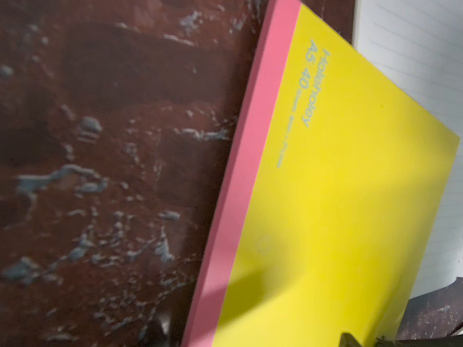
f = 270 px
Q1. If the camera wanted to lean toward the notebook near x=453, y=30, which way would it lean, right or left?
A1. right

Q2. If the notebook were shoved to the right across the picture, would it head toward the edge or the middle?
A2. the edge

